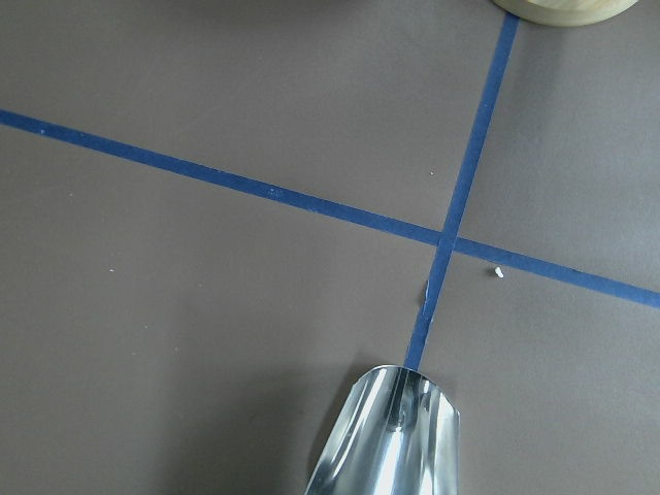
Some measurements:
**Depth reading at the spot at (11, 475)?**
around 32.9 centimeters

**Please estimate how far the spot at (219, 84) lies from the spot at (11, 475).**
around 30.8 centimeters

**What's the depth to the spot at (551, 413)?**
around 32.1 centimeters

**depth of the spot at (632, 429)**
around 31.9 centimeters

**Estimate depth: the spot at (171, 383).**
around 32.8 centimeters

**What is the Euclidean distance between the spot at (216, 336) and the spot at (171, 383)?**
around 4.4 centimeters

**Find the distance between the spot at (447, 463) and the spot at (632, 429).**
around 12.8 centimeters

